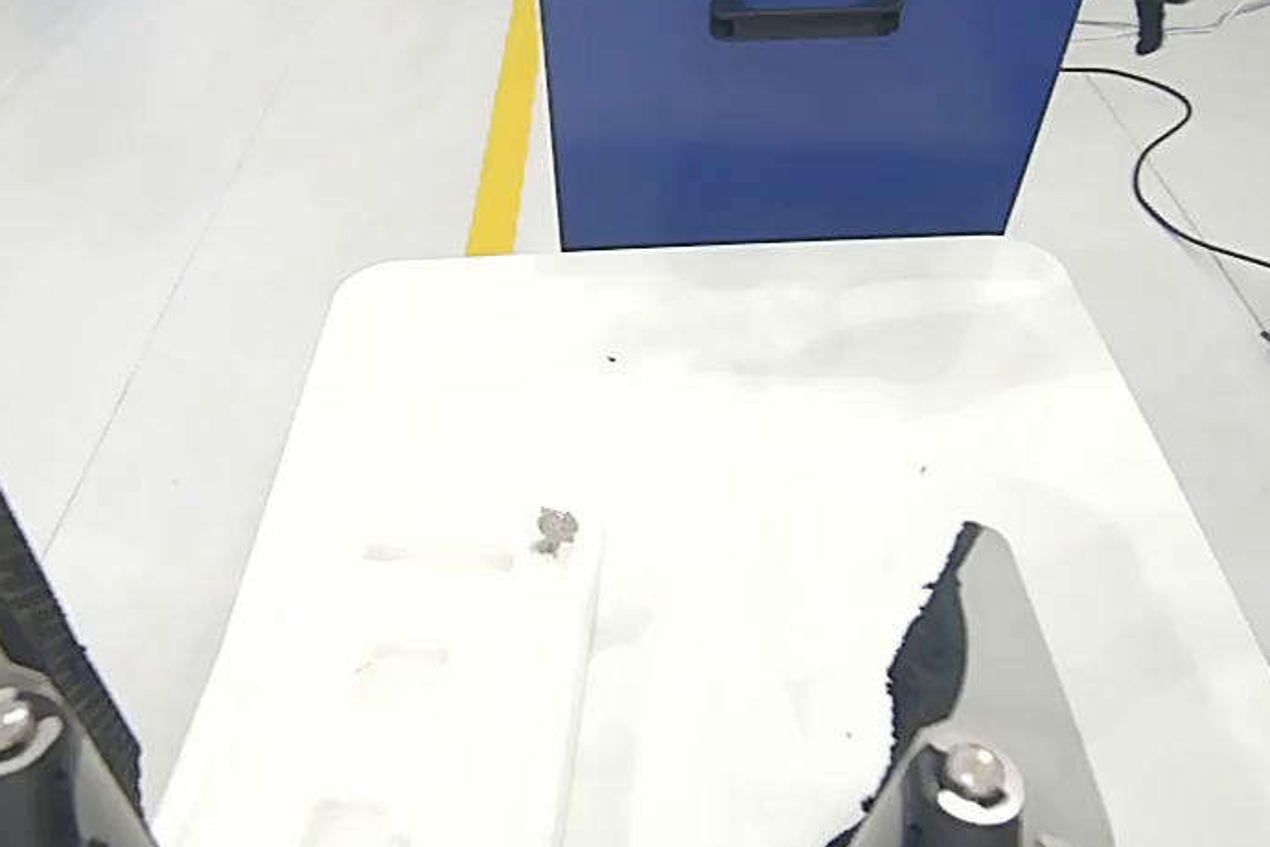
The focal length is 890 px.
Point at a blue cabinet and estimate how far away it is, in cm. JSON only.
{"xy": [796, 72], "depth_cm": 69.8}
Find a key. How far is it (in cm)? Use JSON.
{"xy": [558, 520], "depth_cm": 54.8}
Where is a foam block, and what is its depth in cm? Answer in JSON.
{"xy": [409, 774], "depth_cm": 45.4}
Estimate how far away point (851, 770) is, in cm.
45.6
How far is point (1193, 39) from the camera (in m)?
2.06
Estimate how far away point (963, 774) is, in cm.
8.6
